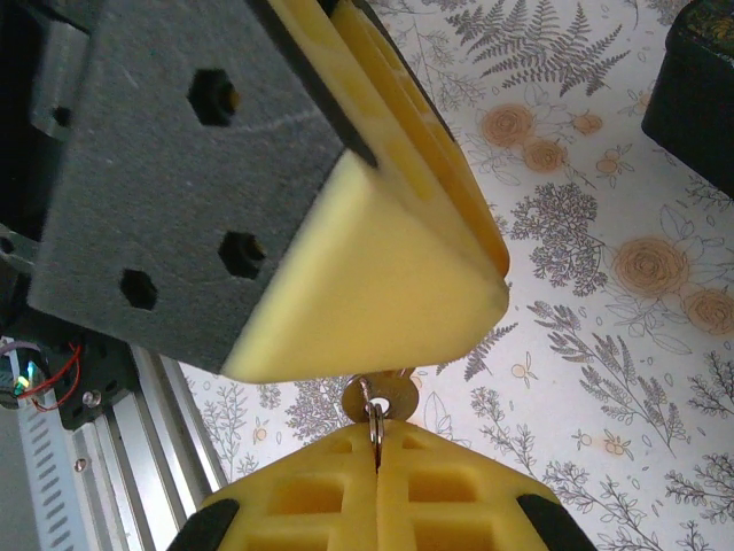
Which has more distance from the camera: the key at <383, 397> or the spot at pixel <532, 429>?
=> The spot at pixel <532, 429>
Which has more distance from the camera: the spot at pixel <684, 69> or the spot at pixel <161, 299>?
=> The spot at pixel <684, 69>
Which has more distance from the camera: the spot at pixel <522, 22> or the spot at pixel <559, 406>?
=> The spot at pixel <522, 22>
